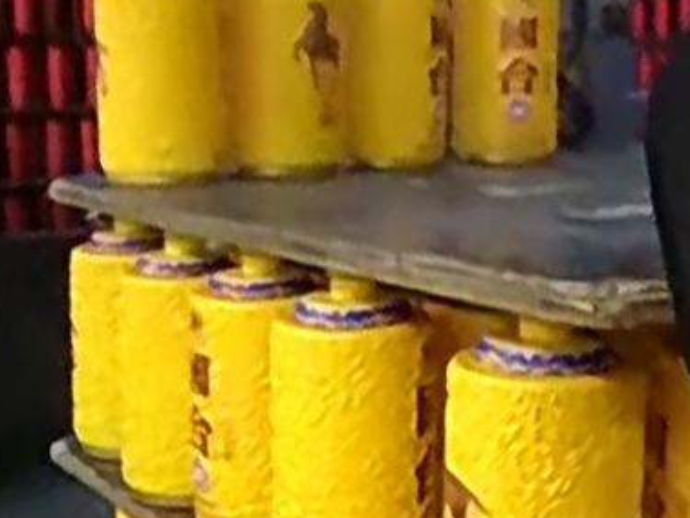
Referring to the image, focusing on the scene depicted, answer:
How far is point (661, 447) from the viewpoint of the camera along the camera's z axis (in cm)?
63.7

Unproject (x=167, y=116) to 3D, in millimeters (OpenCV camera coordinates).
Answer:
(-136, -110, 1006)

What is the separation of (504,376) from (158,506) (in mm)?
374

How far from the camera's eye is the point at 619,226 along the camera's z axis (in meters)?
0.725

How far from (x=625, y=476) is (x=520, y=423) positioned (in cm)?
5.9

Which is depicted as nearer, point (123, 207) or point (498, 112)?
point (123, 207)

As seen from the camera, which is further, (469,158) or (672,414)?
(469,158)

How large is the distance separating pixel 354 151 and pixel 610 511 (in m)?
0.516

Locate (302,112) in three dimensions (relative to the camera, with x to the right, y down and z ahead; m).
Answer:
(-0.033, -0.114, 1.018)

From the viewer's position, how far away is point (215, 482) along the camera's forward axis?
0.796 metres

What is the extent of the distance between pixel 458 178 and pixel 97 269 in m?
0.306

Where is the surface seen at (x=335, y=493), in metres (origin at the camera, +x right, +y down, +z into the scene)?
(-0.005, 0.125, 0.696)

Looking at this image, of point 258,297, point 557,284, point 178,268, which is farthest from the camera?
point 178,268

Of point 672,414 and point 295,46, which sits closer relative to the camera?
point 672,414

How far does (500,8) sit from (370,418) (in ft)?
1.800

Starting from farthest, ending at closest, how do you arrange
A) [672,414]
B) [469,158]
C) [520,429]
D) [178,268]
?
[469,158] > [178,268] > [672,414] > [520,429]

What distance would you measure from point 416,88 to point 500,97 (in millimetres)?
85

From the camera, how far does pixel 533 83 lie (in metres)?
1.142

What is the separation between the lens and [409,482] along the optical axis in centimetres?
70.8

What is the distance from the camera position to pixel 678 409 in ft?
2.110

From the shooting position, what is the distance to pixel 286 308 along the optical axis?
30.63 inches

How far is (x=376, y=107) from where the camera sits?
41.76 inches

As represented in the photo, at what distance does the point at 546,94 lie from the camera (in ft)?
3.763
